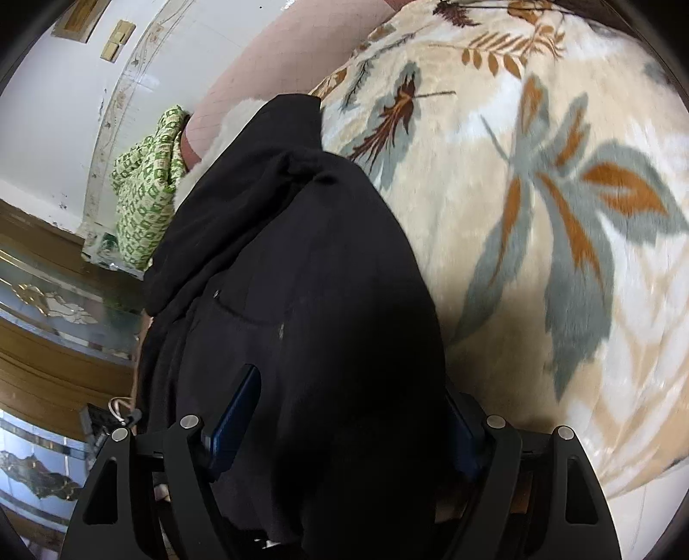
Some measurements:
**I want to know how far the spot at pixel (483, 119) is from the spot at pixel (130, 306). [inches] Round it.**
Somewhere around 61 in.

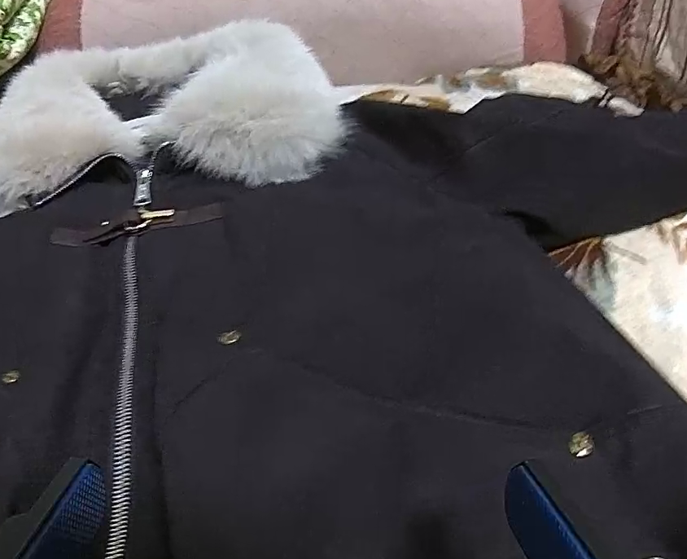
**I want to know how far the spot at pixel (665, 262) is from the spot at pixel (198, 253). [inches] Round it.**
Somewhere around 13 in.

